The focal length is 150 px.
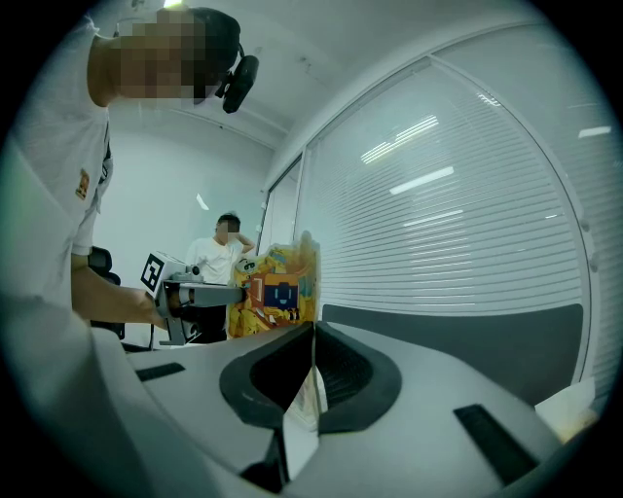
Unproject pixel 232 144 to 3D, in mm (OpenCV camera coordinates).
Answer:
(-1275, -1638, 1851)

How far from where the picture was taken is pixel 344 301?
1.888 feet

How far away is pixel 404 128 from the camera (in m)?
0.497

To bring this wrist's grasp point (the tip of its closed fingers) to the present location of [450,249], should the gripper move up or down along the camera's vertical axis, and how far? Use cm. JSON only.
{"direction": "up", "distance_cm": 5.0}

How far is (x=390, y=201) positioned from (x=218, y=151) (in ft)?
7.986

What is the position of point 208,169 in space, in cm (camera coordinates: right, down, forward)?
(-141.6, -106.8, 160.3)

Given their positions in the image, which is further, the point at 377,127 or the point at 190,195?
the point at 190,195

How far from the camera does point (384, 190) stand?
0.541 meters

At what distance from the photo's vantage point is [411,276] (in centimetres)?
39.6

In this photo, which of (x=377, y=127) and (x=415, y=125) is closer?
(x=415, y=125)

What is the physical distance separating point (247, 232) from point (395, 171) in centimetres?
169.2

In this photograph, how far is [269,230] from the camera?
1.748 metres

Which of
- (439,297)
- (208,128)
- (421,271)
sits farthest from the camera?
(208,128)

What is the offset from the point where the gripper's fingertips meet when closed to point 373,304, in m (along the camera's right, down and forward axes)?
(0.216, 0.144, 0.365)

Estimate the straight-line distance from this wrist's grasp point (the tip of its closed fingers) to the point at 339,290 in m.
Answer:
0.533

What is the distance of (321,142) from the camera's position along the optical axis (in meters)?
1.104

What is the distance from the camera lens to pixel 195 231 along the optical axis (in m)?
1.419

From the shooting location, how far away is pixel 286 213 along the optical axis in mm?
1466

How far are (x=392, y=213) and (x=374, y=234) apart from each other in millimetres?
106

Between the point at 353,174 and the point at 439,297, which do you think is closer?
the point at 439,297

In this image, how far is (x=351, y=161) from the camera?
74.2cm

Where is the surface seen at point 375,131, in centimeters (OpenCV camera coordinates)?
(33.9, -63.8, 64.3)

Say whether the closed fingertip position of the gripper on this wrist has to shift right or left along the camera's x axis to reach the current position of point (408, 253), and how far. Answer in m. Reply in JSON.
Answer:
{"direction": "right", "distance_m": 0.310}

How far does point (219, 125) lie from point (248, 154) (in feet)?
2.576

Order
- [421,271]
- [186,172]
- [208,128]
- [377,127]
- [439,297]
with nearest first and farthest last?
[439,297], [421,271], [377,127], [186,172], [208,128]

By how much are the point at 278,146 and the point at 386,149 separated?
7.461 feet

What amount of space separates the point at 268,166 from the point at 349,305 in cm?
236.6
